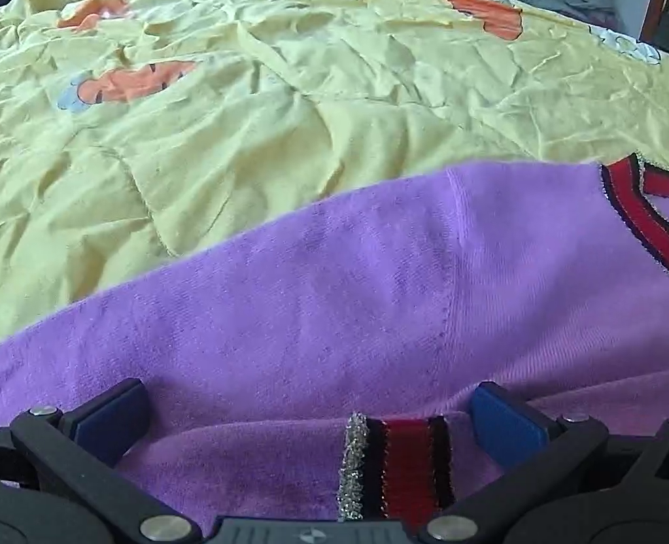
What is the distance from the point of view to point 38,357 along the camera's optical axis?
145 millimetres

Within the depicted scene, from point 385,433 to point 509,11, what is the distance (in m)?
0.55

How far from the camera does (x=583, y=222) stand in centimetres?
20.8

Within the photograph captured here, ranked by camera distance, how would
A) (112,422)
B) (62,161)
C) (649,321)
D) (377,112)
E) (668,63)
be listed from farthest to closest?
(668,63) > (377,112) > (62,161) > (649,321) > (112,422)

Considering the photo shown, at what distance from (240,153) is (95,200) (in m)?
0.07

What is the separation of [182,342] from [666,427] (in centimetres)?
14.1

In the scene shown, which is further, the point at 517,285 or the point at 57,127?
the point at 57,127

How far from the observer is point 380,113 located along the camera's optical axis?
0.864 ft

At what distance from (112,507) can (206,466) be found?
0.07 meters

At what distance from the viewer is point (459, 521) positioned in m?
0.06

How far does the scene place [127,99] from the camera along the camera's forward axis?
0.27 m

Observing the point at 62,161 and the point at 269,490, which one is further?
the point at 62,161

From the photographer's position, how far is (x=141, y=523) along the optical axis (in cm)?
5.9

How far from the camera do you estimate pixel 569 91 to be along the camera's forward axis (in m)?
0.34

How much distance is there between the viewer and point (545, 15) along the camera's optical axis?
0.50m

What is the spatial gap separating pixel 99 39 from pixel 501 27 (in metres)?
0.39

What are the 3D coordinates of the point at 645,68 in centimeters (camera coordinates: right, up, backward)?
(34.4, 22.2, -42.1)

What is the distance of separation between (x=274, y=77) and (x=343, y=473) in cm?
25.9

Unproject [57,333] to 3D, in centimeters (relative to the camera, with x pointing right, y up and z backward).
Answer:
(-9.8, -2.2, -15.3)

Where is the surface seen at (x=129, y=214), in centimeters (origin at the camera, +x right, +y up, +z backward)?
(-9.0, 2.5, -20.0)

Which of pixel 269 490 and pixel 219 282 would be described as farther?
pixel 219 282

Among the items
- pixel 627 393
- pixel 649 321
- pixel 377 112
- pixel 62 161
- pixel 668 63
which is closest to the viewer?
pixel 627 393

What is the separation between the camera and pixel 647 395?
143mm
